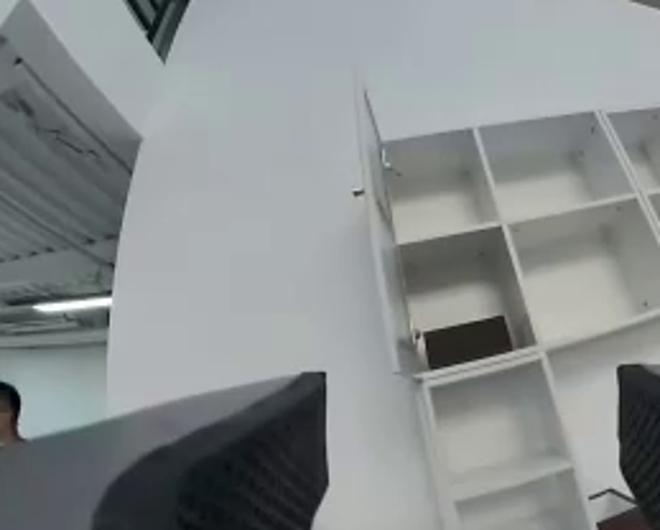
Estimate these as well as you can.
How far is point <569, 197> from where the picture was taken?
Measured from the camera, point <569, 197> is 3.6 feet away.
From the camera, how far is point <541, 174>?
Seen from the camera, point <541, 174> lies at a depth of 3.7 feet.
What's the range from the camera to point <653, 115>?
The distance from the camera to point <653, 115> is 2.9 feet.
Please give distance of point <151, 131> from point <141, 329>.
The actual distance between point <151, 131> and point <141, 329> is close to 2.9 feet.
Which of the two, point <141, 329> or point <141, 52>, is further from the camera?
As for point <141, 329> and point <141, 52>, the farther away is point <141, 52>.
